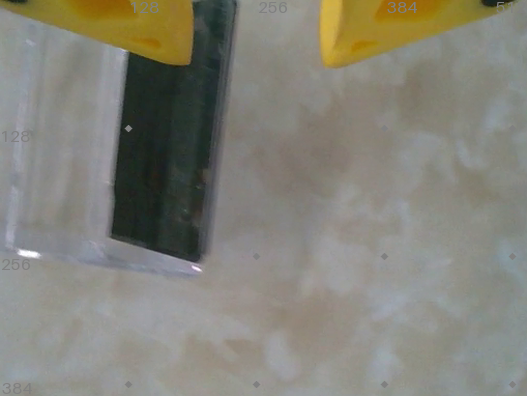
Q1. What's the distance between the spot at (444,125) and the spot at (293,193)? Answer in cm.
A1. 8.9 centimetres

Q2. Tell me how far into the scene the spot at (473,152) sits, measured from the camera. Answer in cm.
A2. 21.9 centimetres

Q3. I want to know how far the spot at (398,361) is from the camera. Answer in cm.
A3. 21.9 centimetres

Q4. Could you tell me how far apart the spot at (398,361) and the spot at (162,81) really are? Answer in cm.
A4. 18.5 centimetres

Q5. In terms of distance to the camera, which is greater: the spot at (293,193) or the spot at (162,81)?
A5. the spot at (293,193)

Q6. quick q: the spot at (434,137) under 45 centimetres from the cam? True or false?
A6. true

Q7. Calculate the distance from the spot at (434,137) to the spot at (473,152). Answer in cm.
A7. 2.4 centimetres

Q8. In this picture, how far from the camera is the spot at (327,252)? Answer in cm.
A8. 21.0 centimetres

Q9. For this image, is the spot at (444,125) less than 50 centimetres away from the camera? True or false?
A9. true

